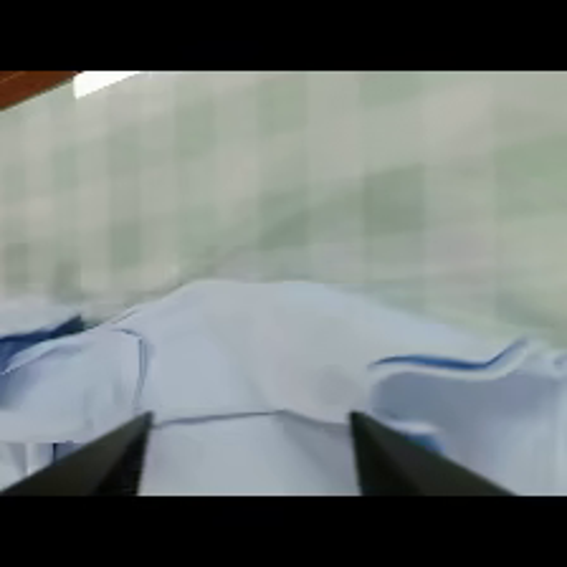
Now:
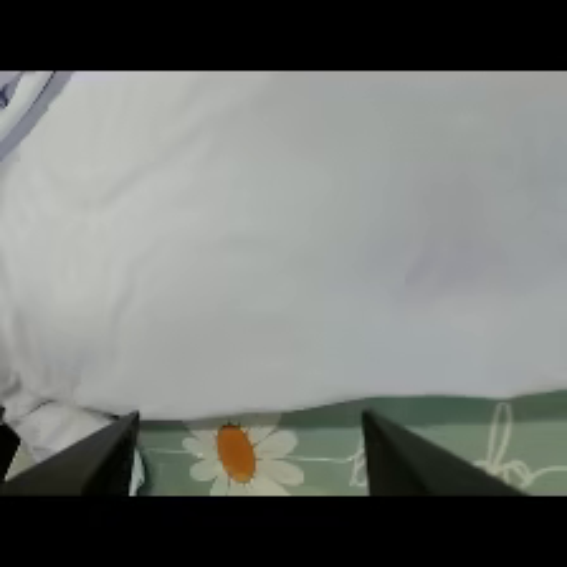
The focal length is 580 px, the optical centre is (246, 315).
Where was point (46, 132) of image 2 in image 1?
[114, 340]
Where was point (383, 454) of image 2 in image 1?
on the gripper
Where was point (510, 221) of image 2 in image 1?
out of view
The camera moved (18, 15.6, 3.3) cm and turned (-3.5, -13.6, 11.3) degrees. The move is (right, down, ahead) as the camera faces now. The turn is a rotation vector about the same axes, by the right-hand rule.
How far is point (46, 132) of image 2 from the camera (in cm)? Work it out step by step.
Same point in image 1: (114, 340)
Lens distortion: small
With the camera's turn undone = (114, 340) rotated by (3.5, 13.6, -11.3) degrees = (257, 316)
Parallax in x = 257 - 46 = 211 px
Pixels from centre = 257 - 246 = 11 px
Depth = (focal length * move right - pixels from centre * move ahead) / parallax = (580 * 18 - 11 * 3.3) / 211 = (10440 - 36.3) / 211 = 10403.7 / 211 = 49.3 cm
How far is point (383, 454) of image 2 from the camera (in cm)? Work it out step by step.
Same point in image 1: it moves with the camera, so can't triangulate
Depth ~ 17.5 cm
